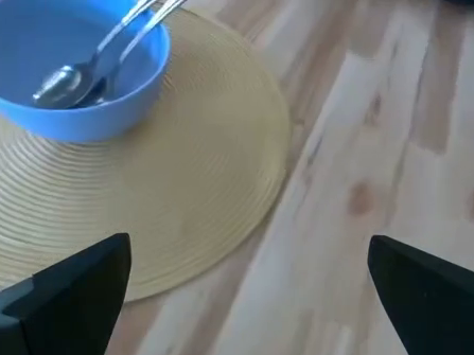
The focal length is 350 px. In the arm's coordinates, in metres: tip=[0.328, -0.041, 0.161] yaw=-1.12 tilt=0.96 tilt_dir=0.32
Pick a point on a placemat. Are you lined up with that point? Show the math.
Placemat: at (6, 197)
Spot straight below the gripper: (196, 348)
Error right in the image: about -0.157 m
Error up in the image: about 0.105 m
Image right, in the arm's axes = (cos(yaw), sin(yaw)) = (cos(-1.12), sin(-1.12)) = (0.436, -0.900)
Image up, in the arm's axes = (-sin(yaw), cos(yaw)) = (0.900, 0.436)
Move = error right * image right + error up * image up = -0.157 * (0.436, -0.900) + 0.105 * (0.900, 0.436) = (0.026, 0.187) m
Goal = tip + move = (0.328, -0.041) + (0.026, 0.187) = (0.354, 0.146) m
Distance to move = sqrt(0.026^2 + 0.187^2) = 0.189 m
Lined up (within 0.02 m)? 0.189 >= 0.02, so no
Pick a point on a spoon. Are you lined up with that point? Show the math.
Spoon: at (68, 84)
Spot straight below the gripper: (196, 348)
Error right in the image: about -0.127 m
Error up in the image: about 0.199 m
Image right, in the arm's axes = (cos(yaw), sin(yaw)) = (cos(-1.12), sin(-1.12)) = (0.436, -0.900)
Image up, in the arm's axes = (-sin(yaw), cos(yaw)) = (0.900, 0.436)
Move = error right * image right + error up * image up = -0.127 * (0.436, -0.900) + 0.199 * (0.900, 0.436) = (0.124, 0.201) m
Goal = tip + move = (0.328, -0.041) + (0.124, 0.201) = (0.452, 0.160) m
Distance to move = sqrt(0.124^2 + 0.201^2) = 0.236 m
Lined up (within 0.02 m)? 0.236 >= 0.02, so no
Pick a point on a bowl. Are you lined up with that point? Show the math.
Bowl: at (30, 36)
Spot straight below the gripper: (196, 348)
Error right in the image: about -0.164 m
Error up in the image: about 0.231 m
Image right, in the arm's axes = (cos(yaw), sin(yaw)) = (cos(-1.12), sin(-1.12)) = (0.436, -0.900)
Image up, in the arm's axes = (-sin(yaw), cos(yaw)) = (0.900, 0.436)
Move = error right * image right + error up * image up = -0.164 * (0.436, -0.900) + 0.231 * (0.900, 0.436) = (0.136, 0.248) m
Goal = tip + move = (0.328, -0.041) + (0.136, 0.248) = (0.464, 0.207) m
Distance to move = sqrt(0.136^2 + 0.248^2) = 0.283 m
Lined up (within 0.02 m)? 0.283 >= 0.02, so no
